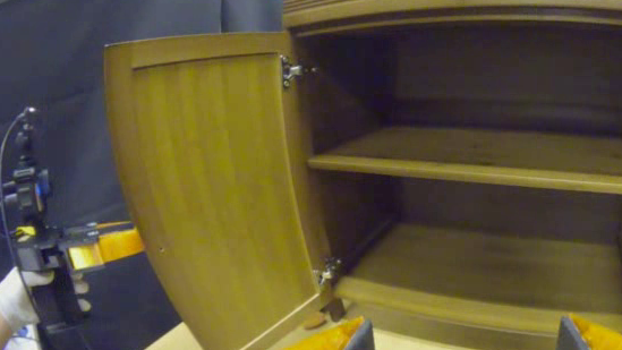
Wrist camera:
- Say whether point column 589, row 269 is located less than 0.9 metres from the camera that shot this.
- Yes
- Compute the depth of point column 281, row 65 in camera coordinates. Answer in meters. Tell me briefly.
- The depth is 0.531 metres.
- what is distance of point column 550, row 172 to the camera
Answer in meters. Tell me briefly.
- I'd estimate 0.384 metres.
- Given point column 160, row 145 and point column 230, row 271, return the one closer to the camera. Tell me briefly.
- It's point column 160, row 145.
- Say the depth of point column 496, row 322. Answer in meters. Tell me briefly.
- It's about 0.483 metres away.
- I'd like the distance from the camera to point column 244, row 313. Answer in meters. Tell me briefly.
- I'd estimate 0.557 metres.
